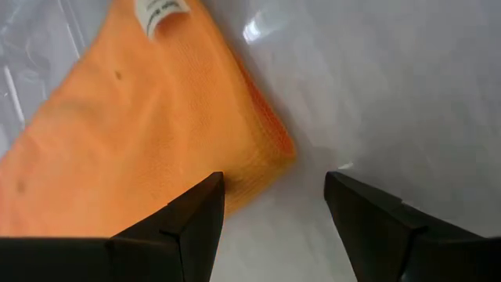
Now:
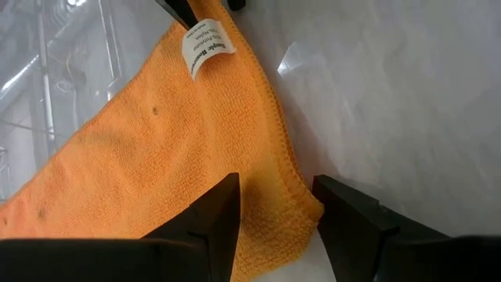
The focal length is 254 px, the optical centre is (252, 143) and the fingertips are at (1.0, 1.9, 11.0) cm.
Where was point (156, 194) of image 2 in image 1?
[128, 154]
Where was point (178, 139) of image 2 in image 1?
[143, 100]
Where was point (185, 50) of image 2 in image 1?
[138, 11]
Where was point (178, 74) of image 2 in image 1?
[136, 36]
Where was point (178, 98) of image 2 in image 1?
[138, 60]
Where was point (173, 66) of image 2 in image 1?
[129, 29]
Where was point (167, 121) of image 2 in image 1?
[131, 84]
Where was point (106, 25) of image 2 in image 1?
[62, 1]
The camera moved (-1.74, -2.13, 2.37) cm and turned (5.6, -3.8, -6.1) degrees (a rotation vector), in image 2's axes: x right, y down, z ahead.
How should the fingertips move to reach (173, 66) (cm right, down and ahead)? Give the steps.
Match in image 1: (129, 29)
Lens distortion: small, but the point shifts too little to triangulate reliably
Estimated depth ≈ 14.2 cm
Right of the camera = (x - centre x) × depth / focal length = (173 - 252) × 14.2 / 254 = -4.4 cm
Down from the camera = (y - centre y) × depth / focal length = (66 - 143) × 14.2 / 254 = -4.3 cm
Offset = (right, down, depth) - fingertips = (-4.4, -4.3, 14.2) - (1.0, 1.9, 11.0) = (-5.4, -6.2, 3.2) cm
Between the fingers? no
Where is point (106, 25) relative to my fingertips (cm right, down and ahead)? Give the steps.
Match in image 1: (62, 1)
Lens distortion: small
Corrected for the turn = (62, 1) rotated by (-5.6, 3.8, 6.1) degrees = (109, 21)
Disparity in y = 21 - 25 = -4 px, too small to triangulate
Estimated depth ≈ 19.1 cm
Right of the camera ≈ -11.1 cm
Down from the camera ≈ -9.0 cm
Offset = (right, down, depth) - fingertips = (-11.1, -9.0, 19.1) - (1.0, 1.9, 11.0) = (-12.1, -10.9, 8.1) cm
Between the fingers? no
